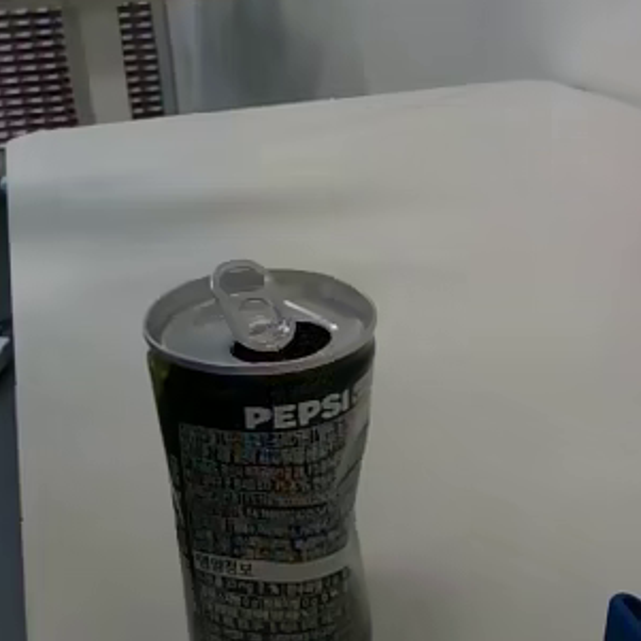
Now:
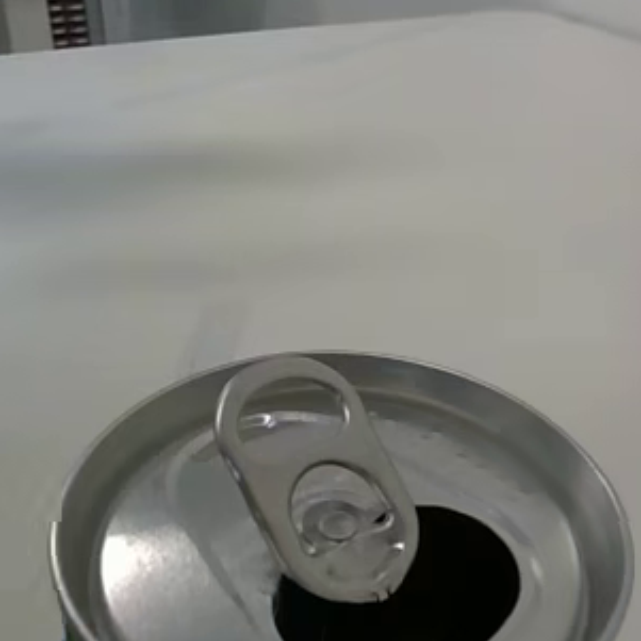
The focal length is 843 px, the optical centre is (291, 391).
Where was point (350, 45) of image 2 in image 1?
[382, 113]
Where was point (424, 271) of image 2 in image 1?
[411, 283]
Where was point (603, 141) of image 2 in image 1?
[580, 188]
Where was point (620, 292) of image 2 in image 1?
[559, 297]
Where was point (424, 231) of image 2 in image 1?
[417, 255]
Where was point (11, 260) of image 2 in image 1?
[101, 277]
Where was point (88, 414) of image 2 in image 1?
hidden
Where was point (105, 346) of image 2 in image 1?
hidden
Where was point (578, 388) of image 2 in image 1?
[509, 358]
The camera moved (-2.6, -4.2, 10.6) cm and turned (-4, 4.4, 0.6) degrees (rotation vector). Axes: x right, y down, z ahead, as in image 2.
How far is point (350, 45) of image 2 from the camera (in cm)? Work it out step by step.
Same point in image 1: (382, 113)
Lens distortion: small
Without the rotation = (382, 113) rotated by (4, -4.4, -0.6) degrees = (315, 47)
Disparity in x = 315 - 350 = -35 px
Pixels from centre = 315 - 291 = 24 px
Depth = (focal length * move right - pixels from centre * move ahead) / disparity = (843 * (-2.6) - 24 * 10.6) / (-35) = (-2191.8 - 254.4) / (-35) = -2446.2 / (-35) = 69.9 cm
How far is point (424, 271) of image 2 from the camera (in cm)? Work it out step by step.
Same point in image 1: (411, 283)
Lens distortion: small
Without the rotation = (411, 283) rotated by (4, -4.4, -0.6) degrees = (345, 223)
Disparity in x = 345 - 424 = -79 px
Pixels from centre = 345 - 291 = 54 px
Depth = (focal length * move right - pixels from centre * move ahead) / disparity = (843 * (-2.6) - 54 * 10.6) / (-79) = (-2191.8 - 572.4) / (-79) = -2764.2 / (-79) = 35.0 cm
